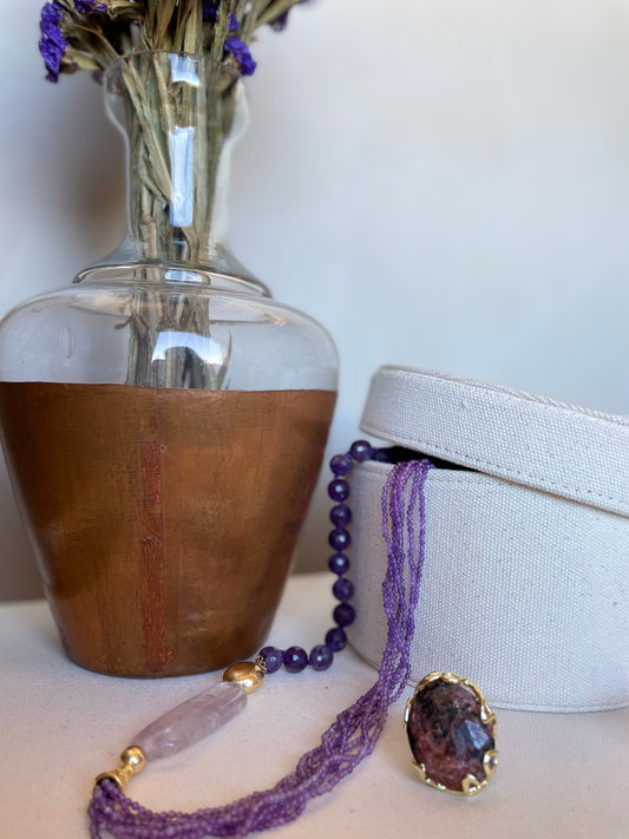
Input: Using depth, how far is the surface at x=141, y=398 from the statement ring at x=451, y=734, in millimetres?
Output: About 133 mm apart.
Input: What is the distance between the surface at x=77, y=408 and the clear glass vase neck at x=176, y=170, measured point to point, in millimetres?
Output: Close to 91 mm.
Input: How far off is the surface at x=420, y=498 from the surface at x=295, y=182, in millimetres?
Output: I'd say 219 mm.
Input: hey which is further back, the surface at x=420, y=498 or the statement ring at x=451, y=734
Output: The farther one is the surface at x=420, y=498.
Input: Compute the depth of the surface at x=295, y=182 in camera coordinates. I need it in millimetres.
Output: The camera is 498 mm from the surface at x=295, y=182.
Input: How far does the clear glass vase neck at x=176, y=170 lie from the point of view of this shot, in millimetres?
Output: Somewhere near 358 mm.
